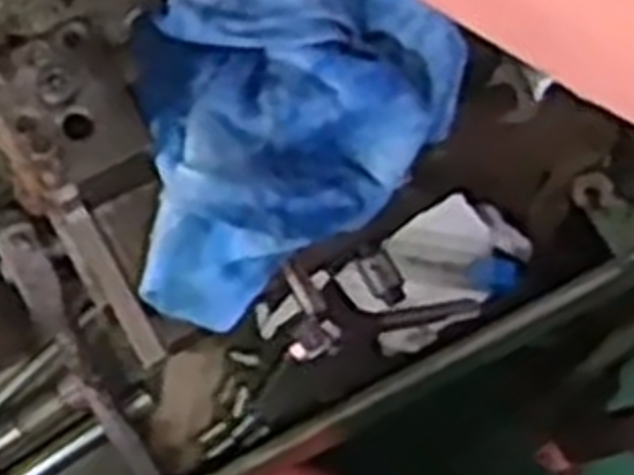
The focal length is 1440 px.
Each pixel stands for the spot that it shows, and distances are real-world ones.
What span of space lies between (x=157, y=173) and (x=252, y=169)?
31 millimetres

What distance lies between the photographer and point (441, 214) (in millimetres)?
709

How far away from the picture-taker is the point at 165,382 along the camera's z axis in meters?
0.67

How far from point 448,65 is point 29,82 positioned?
13.6 cm

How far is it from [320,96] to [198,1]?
0.05m

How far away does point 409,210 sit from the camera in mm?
708

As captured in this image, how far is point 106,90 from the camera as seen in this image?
45.3 centimetres

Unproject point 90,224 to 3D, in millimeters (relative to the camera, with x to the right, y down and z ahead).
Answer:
(-74, -4, 467)

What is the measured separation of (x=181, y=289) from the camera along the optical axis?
466mm

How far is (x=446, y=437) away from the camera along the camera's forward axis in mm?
1359

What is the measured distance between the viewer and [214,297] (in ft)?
1.54

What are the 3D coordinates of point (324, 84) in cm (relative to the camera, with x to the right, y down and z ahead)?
(0.2, -5.0, 47.7)

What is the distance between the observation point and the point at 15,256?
548mm

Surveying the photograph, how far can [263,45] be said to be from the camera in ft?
1.56

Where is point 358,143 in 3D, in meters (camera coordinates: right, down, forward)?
(0.013, -0.030, 0.476)
